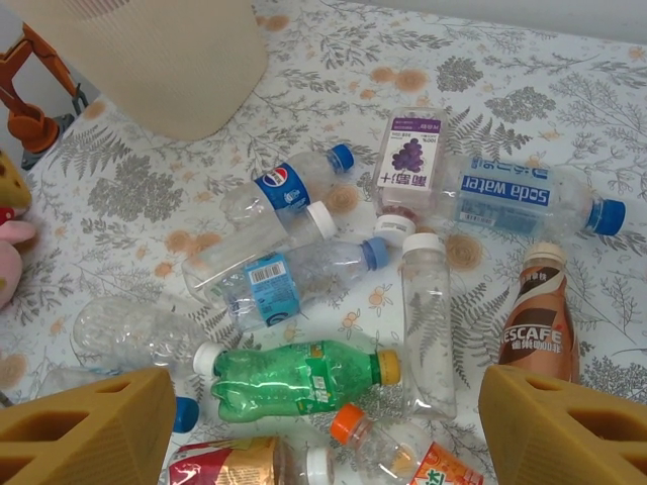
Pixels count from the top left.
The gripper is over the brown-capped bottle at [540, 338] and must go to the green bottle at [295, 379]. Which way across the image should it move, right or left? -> left
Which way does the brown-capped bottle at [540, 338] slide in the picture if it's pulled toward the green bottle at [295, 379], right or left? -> left
